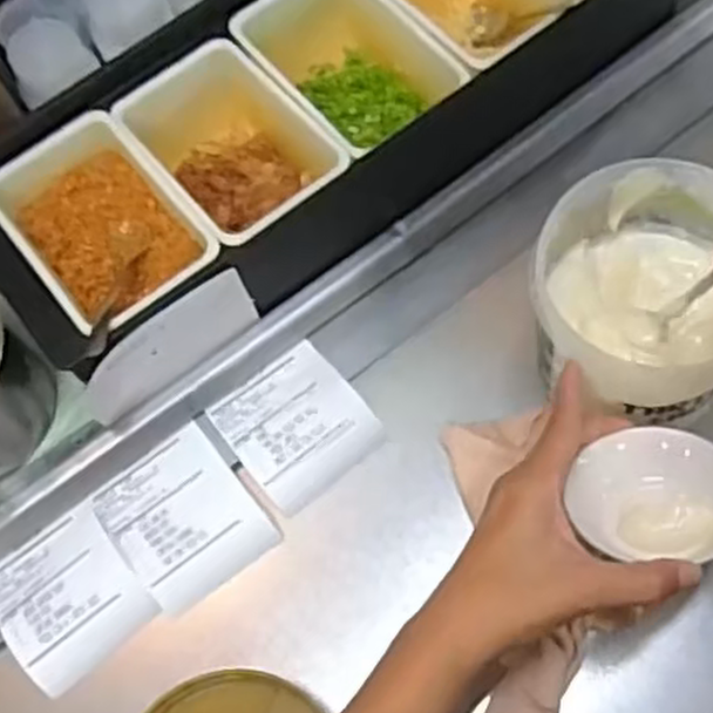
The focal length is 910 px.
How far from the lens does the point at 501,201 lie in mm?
595

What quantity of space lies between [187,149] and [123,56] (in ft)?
0.214

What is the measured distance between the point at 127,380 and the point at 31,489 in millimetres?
90

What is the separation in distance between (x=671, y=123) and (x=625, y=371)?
0.248 metres

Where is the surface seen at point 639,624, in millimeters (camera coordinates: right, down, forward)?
(156, 147, 479)

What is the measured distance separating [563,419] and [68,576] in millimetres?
298

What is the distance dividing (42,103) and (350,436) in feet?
0.895

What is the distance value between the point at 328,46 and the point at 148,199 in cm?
17.6

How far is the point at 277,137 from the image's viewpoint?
0.623 metres

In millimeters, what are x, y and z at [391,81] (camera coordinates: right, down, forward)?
(25, -179, 624)

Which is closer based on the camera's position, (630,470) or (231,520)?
(630,470)

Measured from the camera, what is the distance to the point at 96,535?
0.539 metres

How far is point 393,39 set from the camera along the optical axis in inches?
24.07

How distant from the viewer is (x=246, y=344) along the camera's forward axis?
1.889ft

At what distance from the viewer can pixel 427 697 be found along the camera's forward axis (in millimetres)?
375

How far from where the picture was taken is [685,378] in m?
0.458

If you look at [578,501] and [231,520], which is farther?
[231,520]

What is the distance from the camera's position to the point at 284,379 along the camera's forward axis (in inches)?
22.45

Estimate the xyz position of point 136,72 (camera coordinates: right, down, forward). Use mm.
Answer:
(-133, -171, 589)

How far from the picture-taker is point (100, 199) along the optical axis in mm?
578

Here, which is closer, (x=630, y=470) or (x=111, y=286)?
(x=630, y=470)
